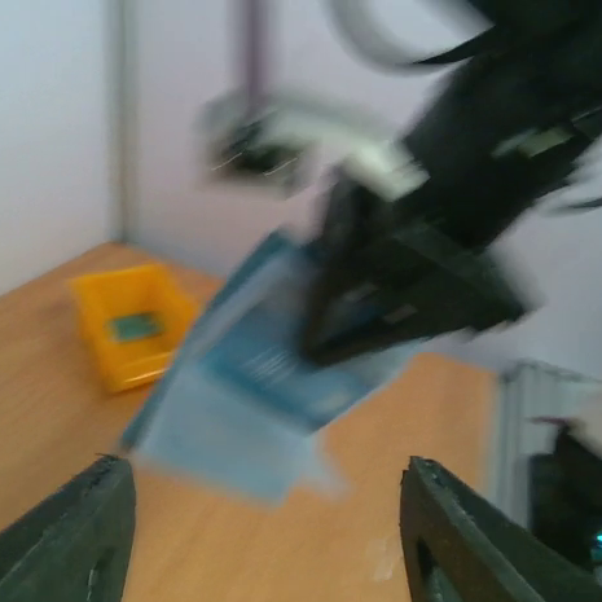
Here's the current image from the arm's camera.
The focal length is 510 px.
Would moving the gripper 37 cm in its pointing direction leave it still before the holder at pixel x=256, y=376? no
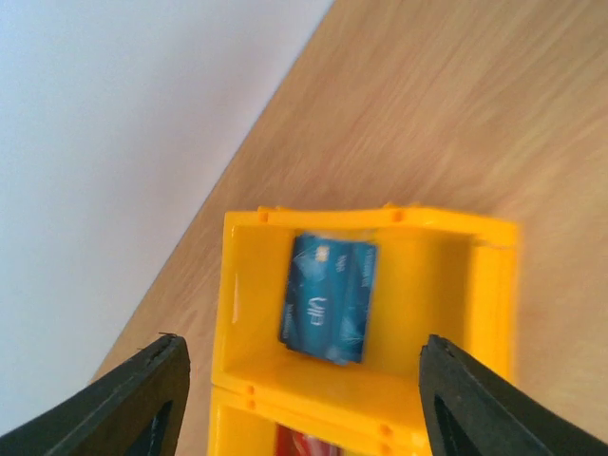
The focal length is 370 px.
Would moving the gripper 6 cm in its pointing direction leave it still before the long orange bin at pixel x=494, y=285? yes
